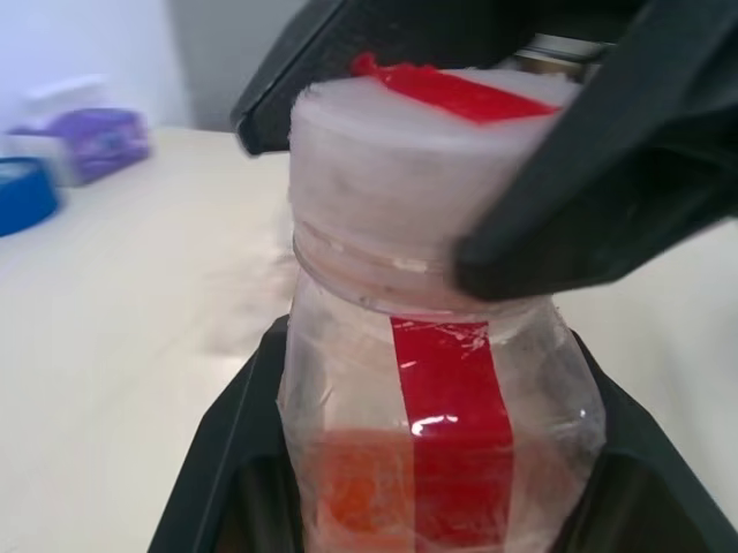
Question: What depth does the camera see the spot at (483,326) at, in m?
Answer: 0.060

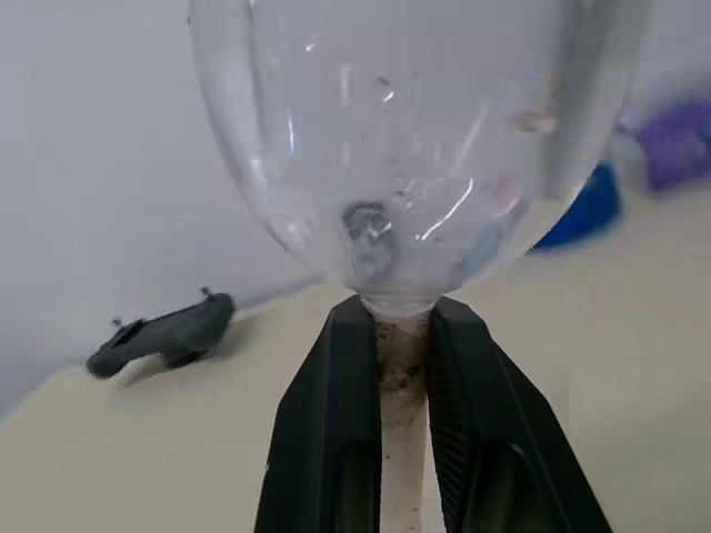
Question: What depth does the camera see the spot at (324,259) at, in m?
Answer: 0.079

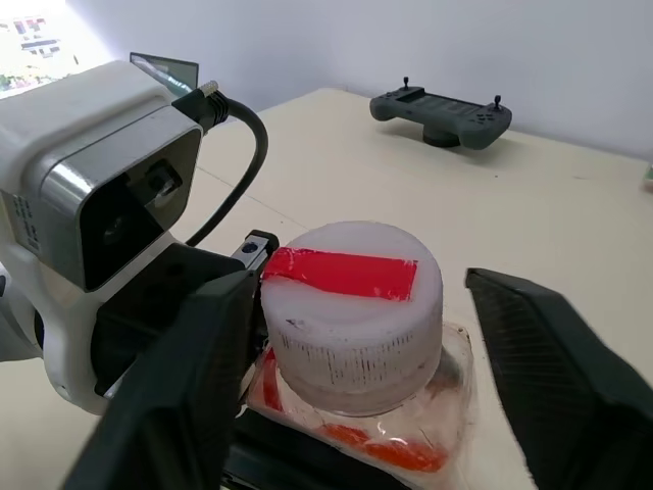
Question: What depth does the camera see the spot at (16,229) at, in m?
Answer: 0.094

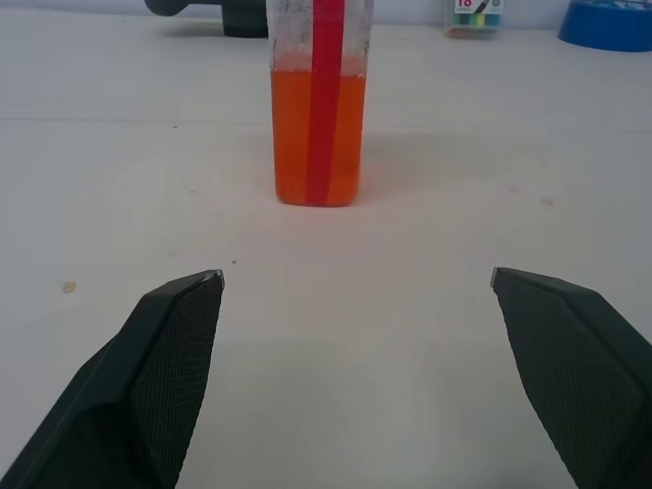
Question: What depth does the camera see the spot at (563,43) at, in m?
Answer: 0.546

